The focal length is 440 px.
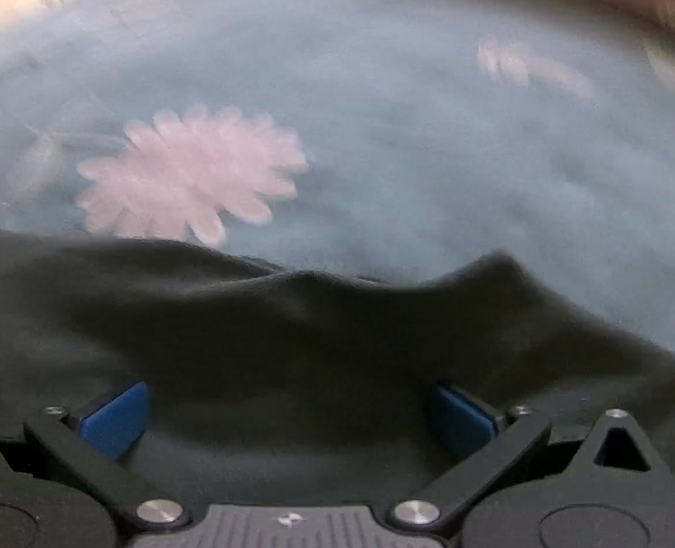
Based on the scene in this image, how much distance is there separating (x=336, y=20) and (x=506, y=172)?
0.327 metres

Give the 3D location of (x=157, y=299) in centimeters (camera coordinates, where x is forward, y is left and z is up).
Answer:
(16.2, 7.1, -1.0)

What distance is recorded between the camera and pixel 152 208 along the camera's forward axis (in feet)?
0.743

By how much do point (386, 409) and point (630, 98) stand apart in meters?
0.389

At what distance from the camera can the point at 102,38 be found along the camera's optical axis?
492 millimetres

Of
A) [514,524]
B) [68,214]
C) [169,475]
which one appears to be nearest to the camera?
[514,524]

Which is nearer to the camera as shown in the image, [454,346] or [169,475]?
[169,475]

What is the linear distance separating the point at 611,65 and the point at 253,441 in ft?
1.691

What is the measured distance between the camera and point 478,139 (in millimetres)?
265

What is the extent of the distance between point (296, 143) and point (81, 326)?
0.558 ft

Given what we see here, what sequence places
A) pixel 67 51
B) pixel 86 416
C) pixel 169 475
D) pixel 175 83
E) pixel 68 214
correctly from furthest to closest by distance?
pixel 67 51, pixel 175 83, pixel 68 214, pixel 169 475, pixel 86 416

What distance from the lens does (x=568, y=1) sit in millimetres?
586

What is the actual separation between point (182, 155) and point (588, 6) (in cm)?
75.4

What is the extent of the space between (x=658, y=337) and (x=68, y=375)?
0.256 m

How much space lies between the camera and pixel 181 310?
158 millimetres

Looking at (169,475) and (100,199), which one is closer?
(169,475)

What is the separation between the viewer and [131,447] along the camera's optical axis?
129 mm

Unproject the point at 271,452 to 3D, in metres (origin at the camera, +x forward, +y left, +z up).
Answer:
(0.132, 0.021, -0.058)

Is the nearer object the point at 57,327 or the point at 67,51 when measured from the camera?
the point at 57,327

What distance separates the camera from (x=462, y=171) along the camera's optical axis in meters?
0.240

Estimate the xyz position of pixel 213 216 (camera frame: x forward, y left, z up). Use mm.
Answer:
(220, 65, 30)

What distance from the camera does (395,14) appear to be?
1.523 ft

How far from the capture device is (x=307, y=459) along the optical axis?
130 millimetres
